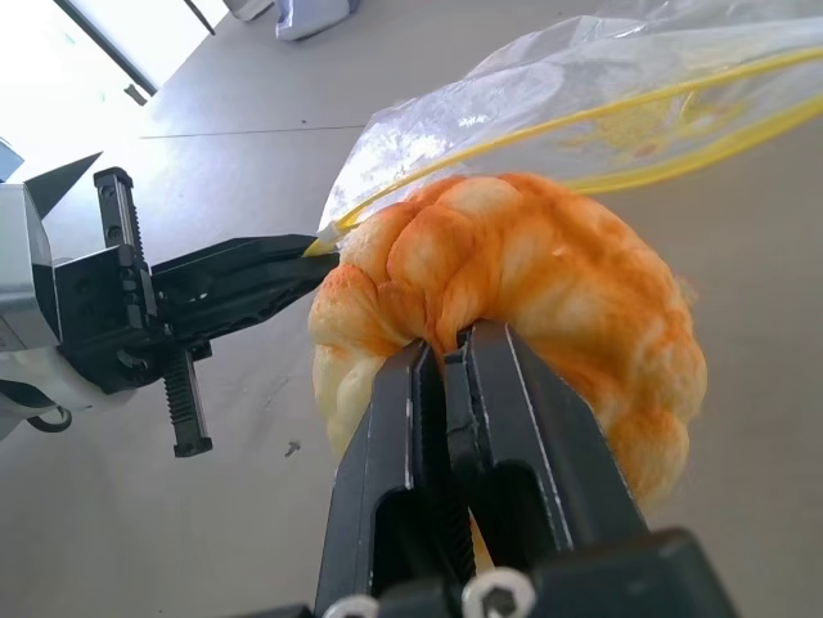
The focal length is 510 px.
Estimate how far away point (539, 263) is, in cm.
9.9
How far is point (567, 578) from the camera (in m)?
0.048
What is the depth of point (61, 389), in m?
0.165
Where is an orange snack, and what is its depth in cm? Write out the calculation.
Position in the image: (540, 296)
Endpoints: (316, 295), (705, 360)
Size in pixels = √((705 - 316)² + (360 - 295)²) = 394 px
Actual size ≈ 8.0 cm
Depth = focal length · actual size / size in pixels = 510 · 8.0 / 394 = 10.4 cm
